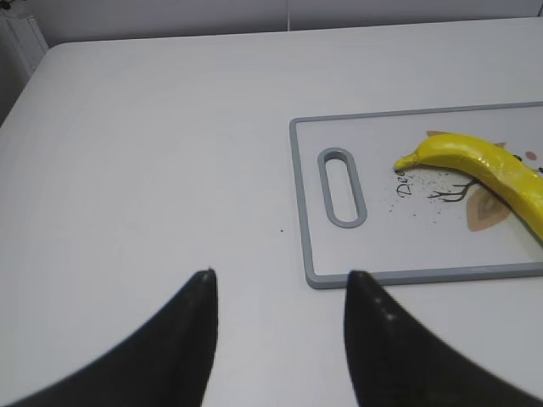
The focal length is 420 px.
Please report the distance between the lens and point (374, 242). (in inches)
Depth: 15.7 inches.

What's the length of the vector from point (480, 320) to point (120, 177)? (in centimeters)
The distance is about 39.1 centimeters.

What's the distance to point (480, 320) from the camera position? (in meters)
Maybe 0.348 meters.

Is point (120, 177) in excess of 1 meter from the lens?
Nope

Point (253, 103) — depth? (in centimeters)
That's 55.4 centimeters.

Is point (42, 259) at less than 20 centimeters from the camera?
Nope

